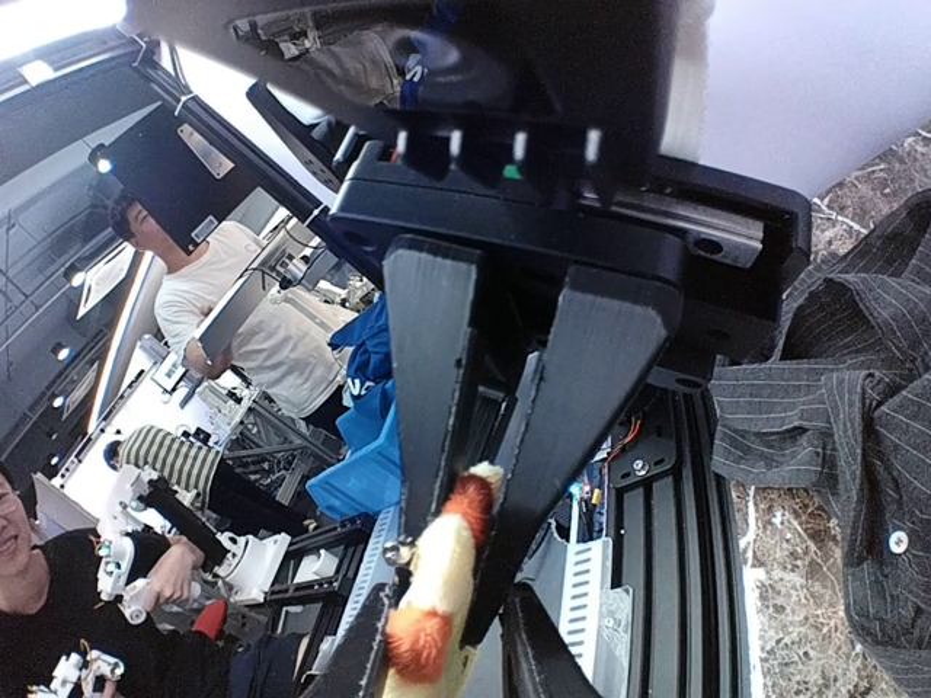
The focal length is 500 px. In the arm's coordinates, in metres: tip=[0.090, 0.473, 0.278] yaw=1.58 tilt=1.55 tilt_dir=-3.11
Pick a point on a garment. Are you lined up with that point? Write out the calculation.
Garment: at (829, 418)
Going straight down, the gripper lands at: (454, 602)
Error right in the picture: about 0.126 m
Error up in the picture: about 0.132 m
Picture right, in the arm's axes = (cos(yaw), sin(yaw)) = (cos(1.58), sin(1.58)) = (-0.009, 1.000)
Picture up, in the arm's axes = (-sin(yaw), cos(yaw)) = (-1.000, -0.009)
Move = error right * picture right + error up * picture up = 0.126 * (-0.009, 1.000) + 0.132 * (-1.000, -0.009) = (-0.133, 0.125) m
New position = tip + move = (0.090, 0.473) + (-0.133, 0.125) = (-0.043, 0.598) m
Length of the move = sqrt((-0.133)^2 + 0.125^2) = 0.183 m
Lined up (within 0.02 m)? 0.183 >= 0.02, so no
